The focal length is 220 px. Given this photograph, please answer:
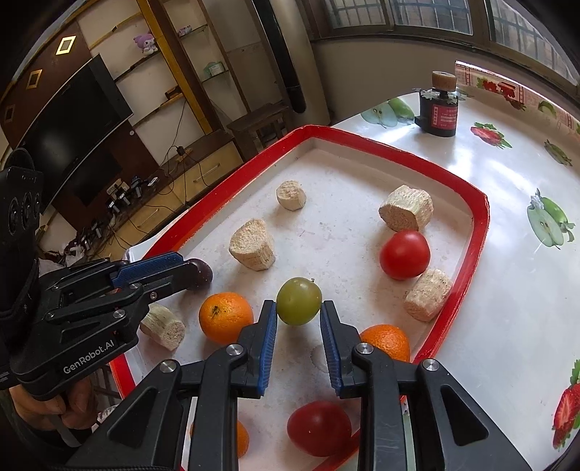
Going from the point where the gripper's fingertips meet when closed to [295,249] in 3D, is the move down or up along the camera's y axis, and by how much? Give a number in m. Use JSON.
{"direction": "up", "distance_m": 0.036}

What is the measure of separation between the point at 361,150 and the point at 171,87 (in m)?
1.915

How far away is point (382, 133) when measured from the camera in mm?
253

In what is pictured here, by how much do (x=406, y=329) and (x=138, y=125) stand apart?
2092 millimetres

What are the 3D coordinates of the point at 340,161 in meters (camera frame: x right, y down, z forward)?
(0.047, -0.094, 0.221)

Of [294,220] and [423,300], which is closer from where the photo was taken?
[423,300]

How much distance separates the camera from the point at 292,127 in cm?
139.2

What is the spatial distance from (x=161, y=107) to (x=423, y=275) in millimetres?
2032

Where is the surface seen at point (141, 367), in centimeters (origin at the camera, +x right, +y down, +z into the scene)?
(-13.3, 10.2, 13.8)

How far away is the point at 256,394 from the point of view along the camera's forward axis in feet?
0.209

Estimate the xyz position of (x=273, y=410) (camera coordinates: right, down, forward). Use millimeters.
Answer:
(-14, 99, 111)

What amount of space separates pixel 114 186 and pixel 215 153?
1017 mm

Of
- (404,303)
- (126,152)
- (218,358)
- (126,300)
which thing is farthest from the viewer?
(126,152)

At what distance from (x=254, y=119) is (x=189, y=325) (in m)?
1.440

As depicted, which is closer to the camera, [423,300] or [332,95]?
[423,300]

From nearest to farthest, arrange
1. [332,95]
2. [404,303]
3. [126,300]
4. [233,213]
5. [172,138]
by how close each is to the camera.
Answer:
[126,300], [404,303], [233,213], [172,138], [332,95]

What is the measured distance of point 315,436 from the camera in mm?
77

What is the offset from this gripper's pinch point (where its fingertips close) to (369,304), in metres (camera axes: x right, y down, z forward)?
(0.047, 0.000, 0.008)

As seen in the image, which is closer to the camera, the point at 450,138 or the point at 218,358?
the point at 218,358

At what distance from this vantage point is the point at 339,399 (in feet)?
0.354

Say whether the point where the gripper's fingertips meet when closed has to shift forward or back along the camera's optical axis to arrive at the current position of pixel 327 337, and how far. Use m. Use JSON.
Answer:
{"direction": "back", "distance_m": 0.038}

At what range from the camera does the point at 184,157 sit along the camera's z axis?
1543 mm

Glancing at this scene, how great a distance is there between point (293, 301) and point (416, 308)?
2.85 inches

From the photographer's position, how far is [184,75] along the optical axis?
1.186 m

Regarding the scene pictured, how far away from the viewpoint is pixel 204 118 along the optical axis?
5.112ft

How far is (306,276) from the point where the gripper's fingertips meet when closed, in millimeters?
34

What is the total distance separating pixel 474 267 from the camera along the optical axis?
0.105 m
